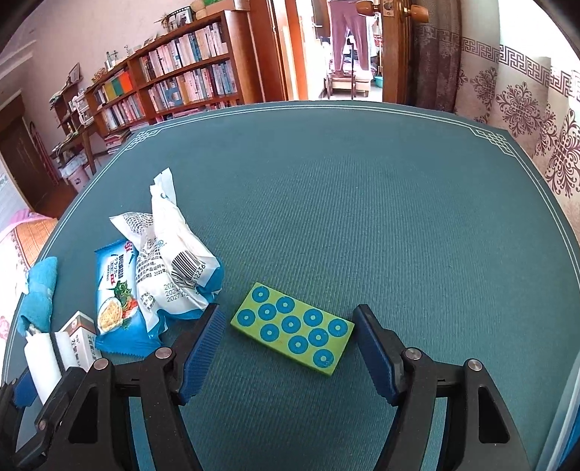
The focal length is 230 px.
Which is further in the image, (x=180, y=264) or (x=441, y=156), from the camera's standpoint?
(x=441, y=156)

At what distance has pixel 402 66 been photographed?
0.44 meters

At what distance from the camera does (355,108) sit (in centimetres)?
29.3

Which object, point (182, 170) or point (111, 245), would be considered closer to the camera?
point (111, 245)

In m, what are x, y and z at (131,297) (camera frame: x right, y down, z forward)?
(-0.105, 0.040, 0.123)

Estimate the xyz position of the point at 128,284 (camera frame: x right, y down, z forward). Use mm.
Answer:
(-113, 33, 130)

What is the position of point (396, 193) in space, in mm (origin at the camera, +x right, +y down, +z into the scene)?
(89, -36, 177)

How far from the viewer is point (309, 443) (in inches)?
3.14

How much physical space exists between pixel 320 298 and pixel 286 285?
2.2 centimetres

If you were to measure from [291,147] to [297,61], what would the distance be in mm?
2262

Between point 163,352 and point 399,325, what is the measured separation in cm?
11.9

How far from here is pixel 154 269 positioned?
0.355 feet

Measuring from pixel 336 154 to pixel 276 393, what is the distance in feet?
0.69

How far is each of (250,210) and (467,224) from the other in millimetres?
181

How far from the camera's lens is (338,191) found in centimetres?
18.7

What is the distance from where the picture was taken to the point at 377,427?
0.08m

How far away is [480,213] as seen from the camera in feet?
0.50

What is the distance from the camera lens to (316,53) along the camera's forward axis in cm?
210.9

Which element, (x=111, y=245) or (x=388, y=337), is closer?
(x=388, y=337)

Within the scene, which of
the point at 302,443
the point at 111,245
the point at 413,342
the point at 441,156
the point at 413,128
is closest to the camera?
the point at 302,443

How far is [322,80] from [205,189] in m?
3.13

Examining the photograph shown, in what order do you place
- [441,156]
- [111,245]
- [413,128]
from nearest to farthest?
[111,245]
[441,156]
[413,128]

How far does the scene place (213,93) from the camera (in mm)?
1127
